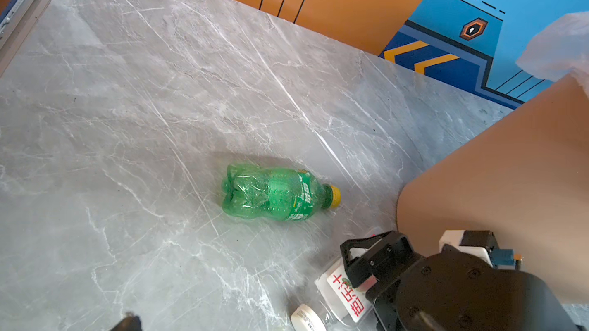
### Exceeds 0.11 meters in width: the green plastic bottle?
No

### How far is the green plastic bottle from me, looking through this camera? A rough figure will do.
0.32 meters

